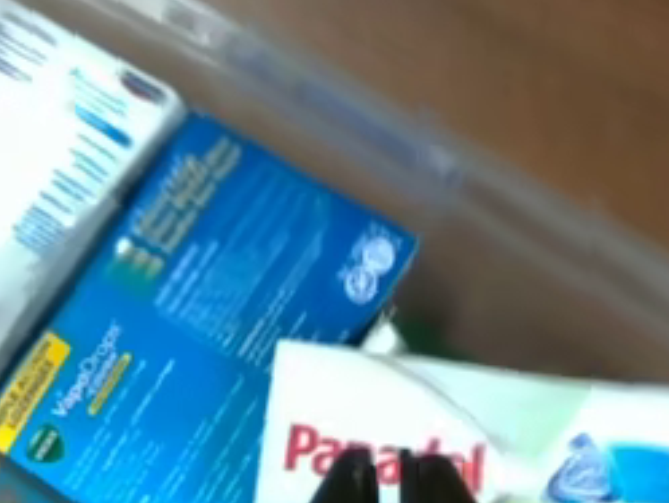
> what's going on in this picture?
a few medicine-type boxes, including a blue vapodrops one and a white panadol one, are sitting in a clear plastic container on a brown surface, with dark gripper tips at the bottom edge.
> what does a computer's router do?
a router passes data between your local network and other networks like the internet.
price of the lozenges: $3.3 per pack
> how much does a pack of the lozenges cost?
a pack of the lozenges costs $3.3.
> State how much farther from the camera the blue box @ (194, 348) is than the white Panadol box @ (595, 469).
That's about 4cm.
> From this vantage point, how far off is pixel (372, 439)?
It's about 22cm away.
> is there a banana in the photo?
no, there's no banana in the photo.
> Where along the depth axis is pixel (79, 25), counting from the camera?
The depth is 32cm.
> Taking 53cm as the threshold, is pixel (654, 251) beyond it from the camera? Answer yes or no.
No
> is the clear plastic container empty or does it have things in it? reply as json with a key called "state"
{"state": "has things in it"}
